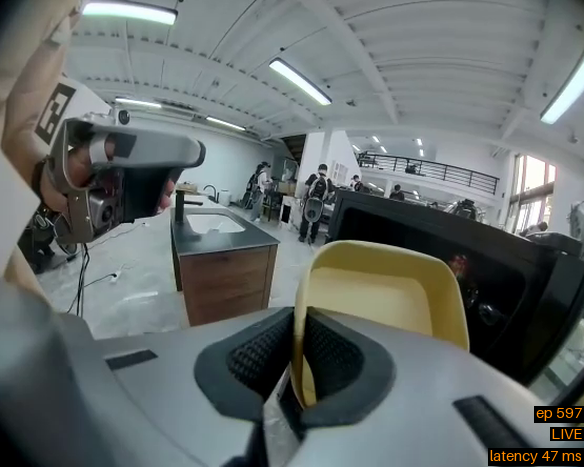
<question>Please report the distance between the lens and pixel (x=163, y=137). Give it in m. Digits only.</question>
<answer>0.10</answer>
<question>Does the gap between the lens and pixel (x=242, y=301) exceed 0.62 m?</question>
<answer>yes</answer>
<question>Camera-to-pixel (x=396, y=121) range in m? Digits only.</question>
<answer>2.16</answer>
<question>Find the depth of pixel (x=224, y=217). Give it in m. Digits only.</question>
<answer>1.16</answer>
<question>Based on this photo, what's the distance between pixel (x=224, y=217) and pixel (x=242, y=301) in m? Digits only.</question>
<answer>0.64</answer>
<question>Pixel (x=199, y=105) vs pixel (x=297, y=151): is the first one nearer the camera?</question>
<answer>yes</answer>
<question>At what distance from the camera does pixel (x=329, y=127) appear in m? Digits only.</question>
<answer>3.26</answer>
